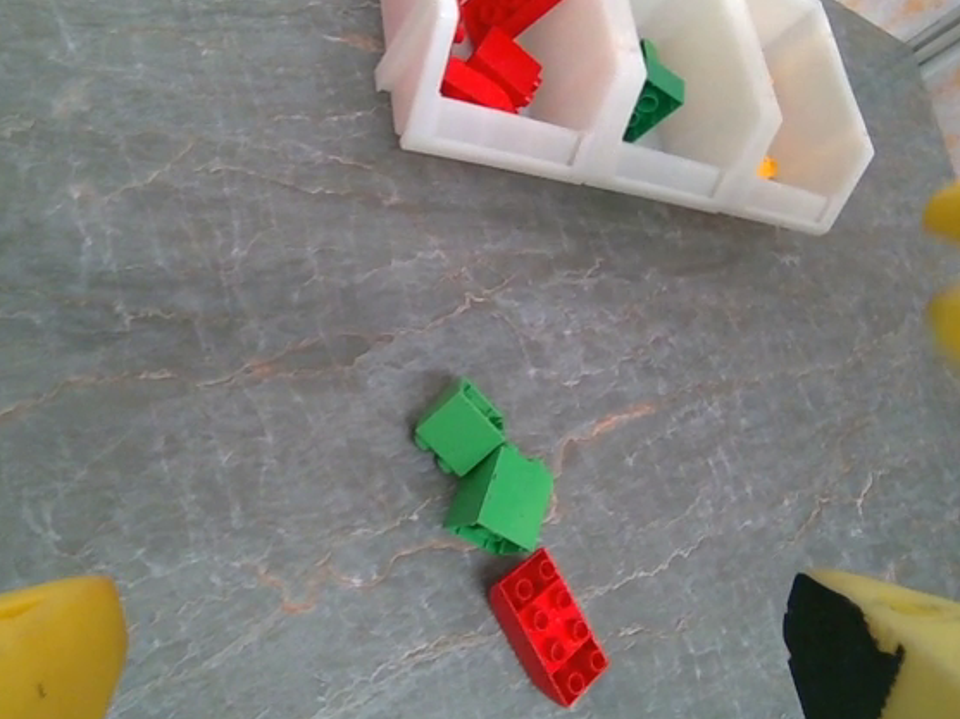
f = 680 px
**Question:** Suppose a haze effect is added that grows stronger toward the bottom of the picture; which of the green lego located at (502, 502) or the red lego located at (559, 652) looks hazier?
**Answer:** the red lego

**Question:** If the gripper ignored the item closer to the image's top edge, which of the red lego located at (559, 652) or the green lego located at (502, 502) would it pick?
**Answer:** the red lego

